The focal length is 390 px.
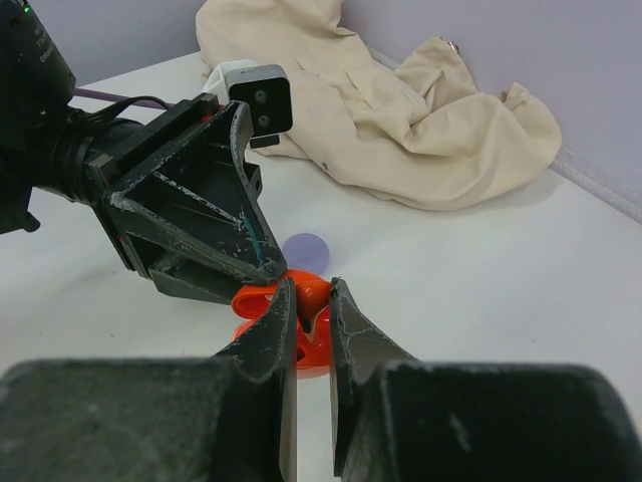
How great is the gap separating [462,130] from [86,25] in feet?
1.840

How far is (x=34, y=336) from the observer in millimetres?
339

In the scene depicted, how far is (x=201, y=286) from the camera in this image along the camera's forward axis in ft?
0.615

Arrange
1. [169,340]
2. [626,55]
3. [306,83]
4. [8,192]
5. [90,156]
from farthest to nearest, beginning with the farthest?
1. [306,83]
2. [626,55]
3. [169,340]
4. [8,192]
5. [90,156]

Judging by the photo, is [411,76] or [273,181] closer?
[273,181]

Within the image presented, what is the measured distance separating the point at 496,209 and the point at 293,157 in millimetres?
257

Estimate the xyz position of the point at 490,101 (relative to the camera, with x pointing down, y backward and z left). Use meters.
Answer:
(-0.157, -0.436, -0.190)

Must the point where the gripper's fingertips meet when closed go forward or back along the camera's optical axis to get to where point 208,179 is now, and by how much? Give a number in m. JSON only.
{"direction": "forward", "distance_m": 0.049}

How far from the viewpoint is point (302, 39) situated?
619 mm

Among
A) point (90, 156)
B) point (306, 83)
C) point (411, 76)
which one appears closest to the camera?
point (90, 156)

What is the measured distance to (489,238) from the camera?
0.442 meters

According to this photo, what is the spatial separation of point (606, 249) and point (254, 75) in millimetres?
432

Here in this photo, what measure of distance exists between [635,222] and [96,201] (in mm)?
569

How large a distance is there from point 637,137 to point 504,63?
181 mm

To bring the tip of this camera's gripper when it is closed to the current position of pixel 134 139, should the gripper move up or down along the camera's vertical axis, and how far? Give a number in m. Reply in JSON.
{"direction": "up", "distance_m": 0.067}

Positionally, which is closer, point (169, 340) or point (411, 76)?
point (169, 340)

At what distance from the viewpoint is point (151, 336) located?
346mm

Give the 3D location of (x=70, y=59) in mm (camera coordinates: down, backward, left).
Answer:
(-276, -587, 379)

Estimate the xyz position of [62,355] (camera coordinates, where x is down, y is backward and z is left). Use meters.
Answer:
(0.097, -0.330, 0.220)

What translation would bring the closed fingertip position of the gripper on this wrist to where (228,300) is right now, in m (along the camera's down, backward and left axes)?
(0.010, -0.034, 0.042)

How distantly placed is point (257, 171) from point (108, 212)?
10.1cm

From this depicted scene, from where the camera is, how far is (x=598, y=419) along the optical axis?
32 millimetres

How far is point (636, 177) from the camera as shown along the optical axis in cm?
45.8

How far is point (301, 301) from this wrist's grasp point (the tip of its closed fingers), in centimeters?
1.5

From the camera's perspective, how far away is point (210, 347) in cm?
34.3

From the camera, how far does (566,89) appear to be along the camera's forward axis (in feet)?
1.541

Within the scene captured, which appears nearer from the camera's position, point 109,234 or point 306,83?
point 109,234
